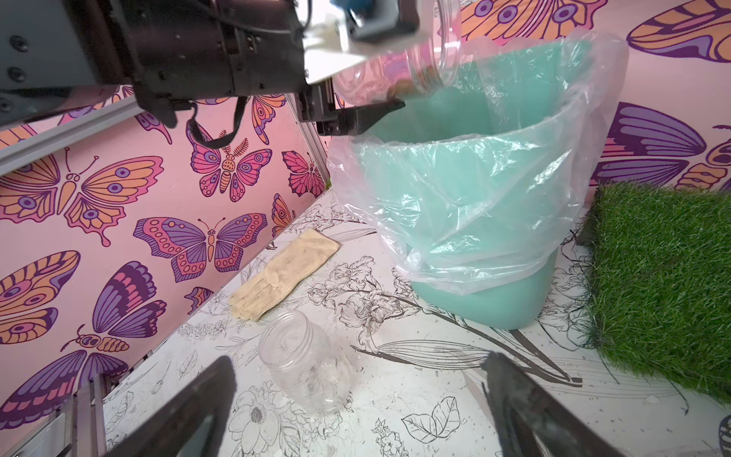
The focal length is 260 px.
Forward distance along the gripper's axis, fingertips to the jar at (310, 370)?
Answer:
Approx. 124 mm.
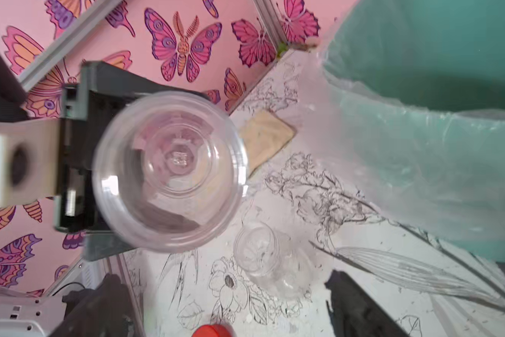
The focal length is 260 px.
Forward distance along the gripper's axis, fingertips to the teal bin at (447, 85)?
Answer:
Approx. 294 mm.
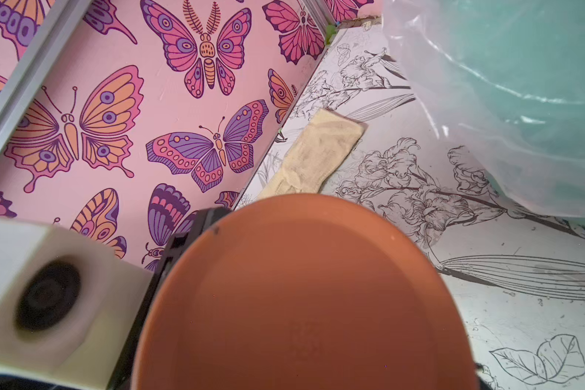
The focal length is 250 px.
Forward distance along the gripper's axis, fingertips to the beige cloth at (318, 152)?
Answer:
Approx. 411 mm.
